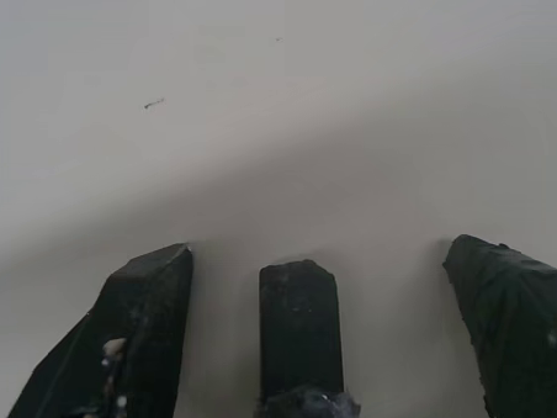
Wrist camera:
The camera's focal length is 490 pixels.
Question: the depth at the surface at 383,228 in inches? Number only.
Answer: 4.4

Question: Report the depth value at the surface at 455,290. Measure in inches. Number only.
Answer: 4.0

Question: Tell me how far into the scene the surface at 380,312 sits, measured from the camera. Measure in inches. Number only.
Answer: 4.1

